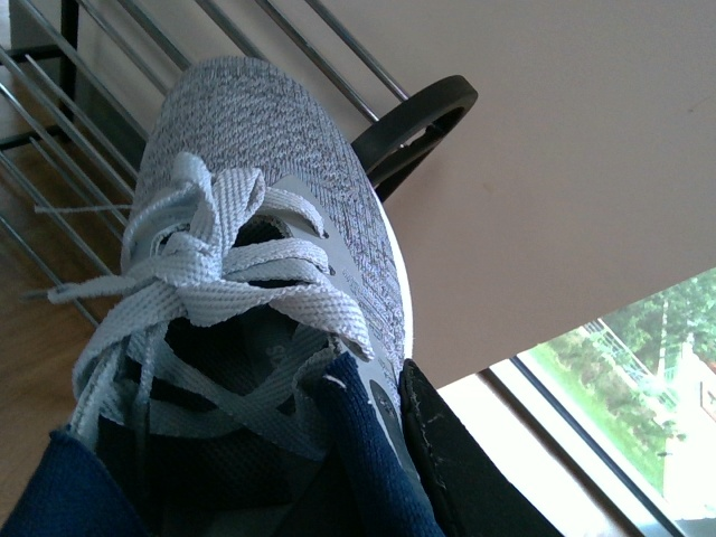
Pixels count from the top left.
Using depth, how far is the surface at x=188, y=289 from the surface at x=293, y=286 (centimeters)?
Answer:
1.8 centimeters
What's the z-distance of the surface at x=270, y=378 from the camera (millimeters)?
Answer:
99 millimeters
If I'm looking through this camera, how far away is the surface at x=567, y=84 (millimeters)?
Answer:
331 millimeters
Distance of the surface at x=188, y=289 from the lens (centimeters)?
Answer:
7.5 centimeters
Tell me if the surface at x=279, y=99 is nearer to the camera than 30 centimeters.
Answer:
yes
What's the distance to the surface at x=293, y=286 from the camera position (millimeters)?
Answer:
78 millimeters
